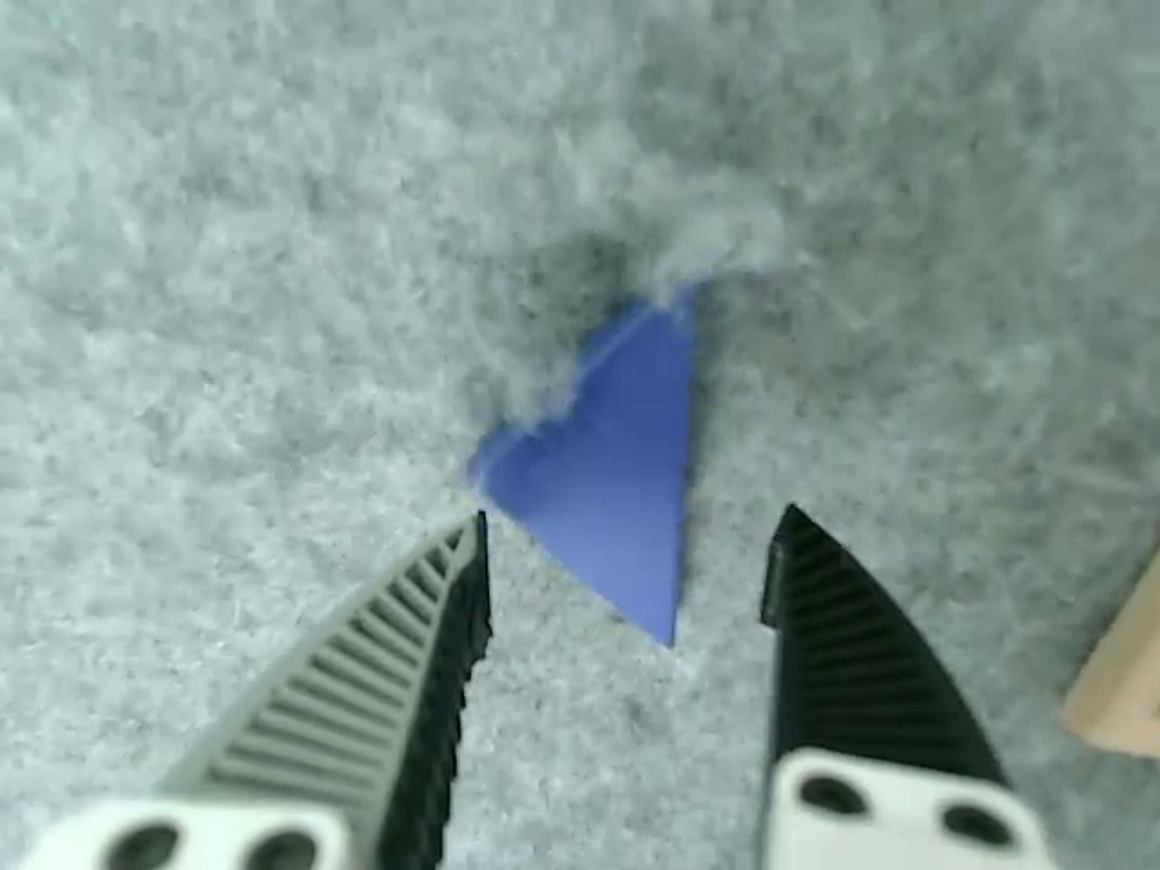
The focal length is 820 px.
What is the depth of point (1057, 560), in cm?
13.9
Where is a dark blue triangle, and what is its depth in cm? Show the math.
Position in the image: (611, 473)
Opposite edges: (478, 449), (690, 465)
Apparent size = sqrt((690 - 478)^2 + (465 - 449)^2) = 213 px
True size ≈ 3.3 cm
Distance from the camera = focal length * true size / apparent size = 820 * 3.3 / 213 = 12.7 cm
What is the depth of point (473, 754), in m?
0.156
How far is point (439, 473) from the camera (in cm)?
13.0
